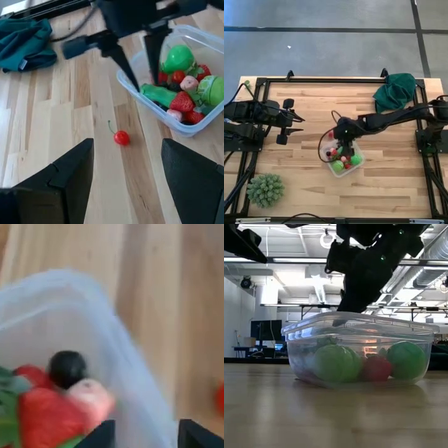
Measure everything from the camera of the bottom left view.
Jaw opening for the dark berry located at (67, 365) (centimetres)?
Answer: The physical width of the dark berry located at (67, 365) comes out to 2.2 centimetres.
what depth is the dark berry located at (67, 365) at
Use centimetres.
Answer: Relative to the camera, the dark berry located at (67, 365) sits at a depth of 16.9 centimetres.
